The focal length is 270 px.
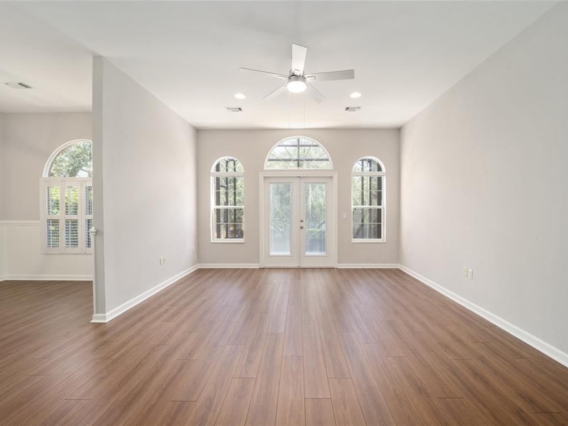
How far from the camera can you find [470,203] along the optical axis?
131 inches

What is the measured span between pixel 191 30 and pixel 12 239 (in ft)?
17.2

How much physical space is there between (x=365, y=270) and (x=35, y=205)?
21.2ft

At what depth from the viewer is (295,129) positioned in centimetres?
593

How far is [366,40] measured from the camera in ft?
9.08

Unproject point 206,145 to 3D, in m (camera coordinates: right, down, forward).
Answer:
(-1.70, -1.50, 6.06)

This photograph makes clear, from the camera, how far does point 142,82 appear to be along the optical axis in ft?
12.6

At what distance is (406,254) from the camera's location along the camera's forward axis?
5.41m

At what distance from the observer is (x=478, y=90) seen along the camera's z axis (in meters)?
3.16

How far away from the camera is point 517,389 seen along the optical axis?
5.90 feet

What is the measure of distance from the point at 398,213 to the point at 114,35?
552 cm

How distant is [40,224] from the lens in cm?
506

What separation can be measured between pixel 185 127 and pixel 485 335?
18.8 ft

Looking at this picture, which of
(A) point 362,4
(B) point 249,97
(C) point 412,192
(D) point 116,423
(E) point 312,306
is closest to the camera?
(D) point 116,423

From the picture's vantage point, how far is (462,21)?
7.96 ft

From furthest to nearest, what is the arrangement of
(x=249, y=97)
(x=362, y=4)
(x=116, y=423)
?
(x=249, y=97) > (x=362, y=4) > (x=116, y=423)

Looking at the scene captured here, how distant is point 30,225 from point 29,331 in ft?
10.1

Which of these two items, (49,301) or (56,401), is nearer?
(56,401)

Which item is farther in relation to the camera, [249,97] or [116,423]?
[249,97]

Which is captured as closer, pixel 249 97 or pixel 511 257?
pixel 511 257

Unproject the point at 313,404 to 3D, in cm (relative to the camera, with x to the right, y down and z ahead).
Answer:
(20, 125, 174)

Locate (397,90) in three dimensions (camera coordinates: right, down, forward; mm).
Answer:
(1713, -1838, 3913)

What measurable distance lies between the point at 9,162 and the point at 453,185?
7.59m
